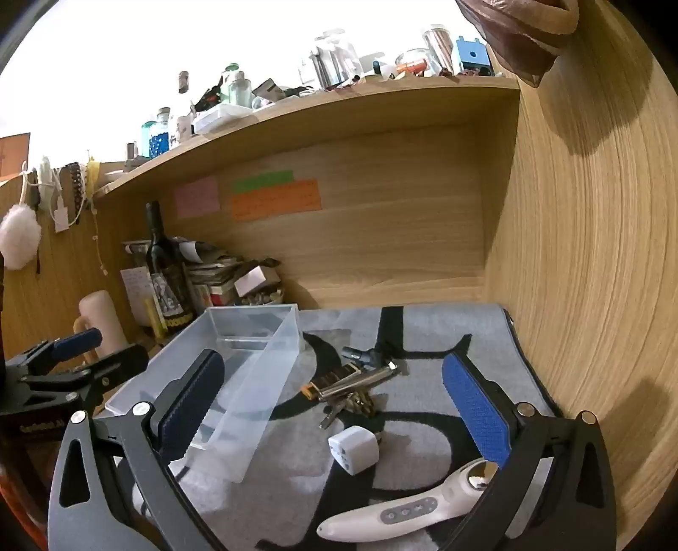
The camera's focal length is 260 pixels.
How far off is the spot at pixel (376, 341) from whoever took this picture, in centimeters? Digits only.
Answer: 39.8
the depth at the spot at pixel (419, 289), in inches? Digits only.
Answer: 20.3
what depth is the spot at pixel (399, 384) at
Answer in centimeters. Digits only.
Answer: 29.8
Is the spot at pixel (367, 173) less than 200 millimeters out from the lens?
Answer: no
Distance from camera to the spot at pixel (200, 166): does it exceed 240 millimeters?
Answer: yes
